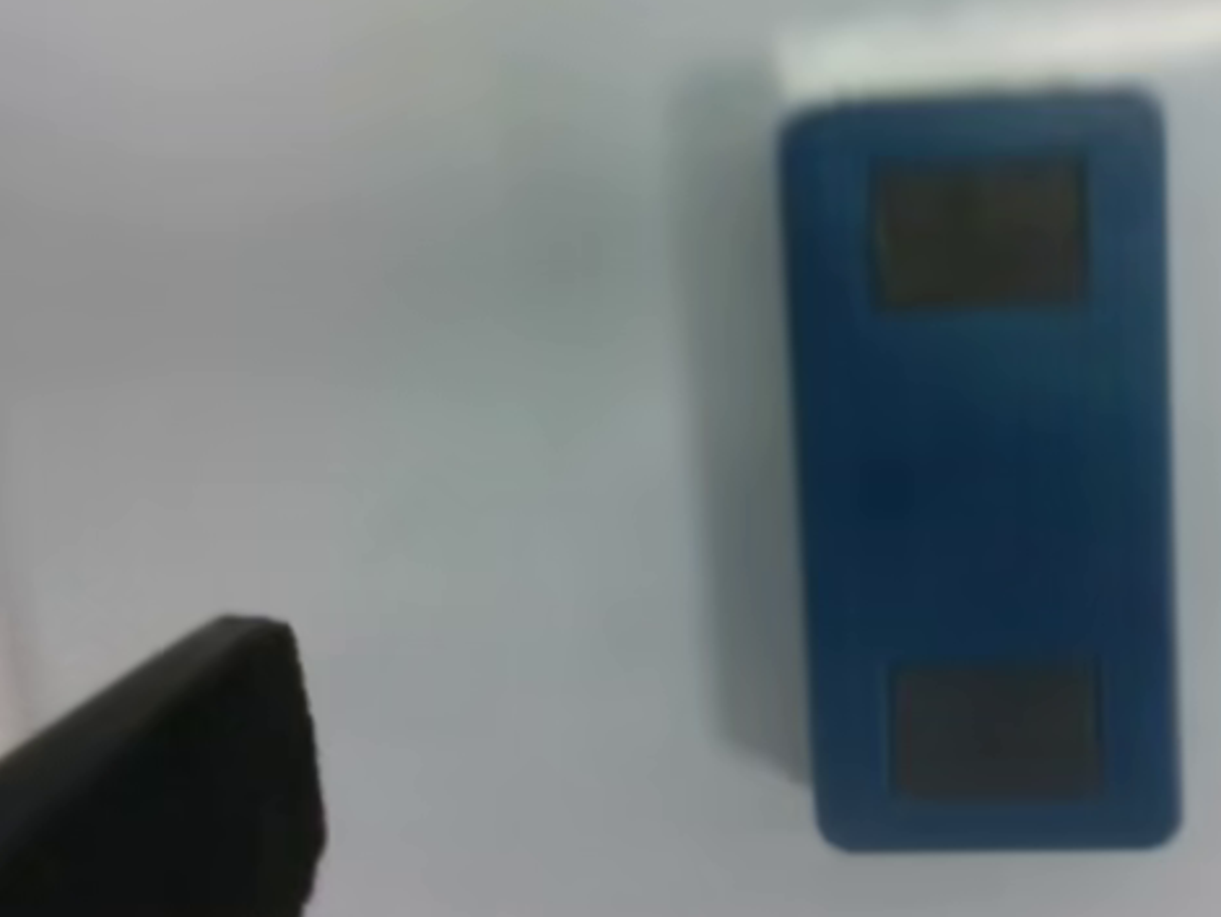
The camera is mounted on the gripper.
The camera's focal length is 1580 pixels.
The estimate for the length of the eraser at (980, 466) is 10.1 centimetres.
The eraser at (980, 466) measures 4.9 centimetres across.
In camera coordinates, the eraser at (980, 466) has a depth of 20.6 centimetres.
